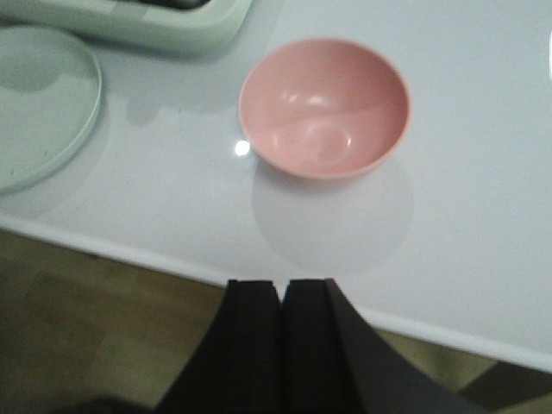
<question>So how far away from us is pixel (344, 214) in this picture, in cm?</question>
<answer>35.5 cm.</answer>
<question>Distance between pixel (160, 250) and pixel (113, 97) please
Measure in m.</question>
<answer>0.170 m.</answer>
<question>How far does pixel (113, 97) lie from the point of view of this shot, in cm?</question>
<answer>41.6 cm.</answer>
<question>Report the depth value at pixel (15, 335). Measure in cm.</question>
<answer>108.8 cm.</answer>
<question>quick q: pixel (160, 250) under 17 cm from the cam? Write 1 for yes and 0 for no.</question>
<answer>0</answer>
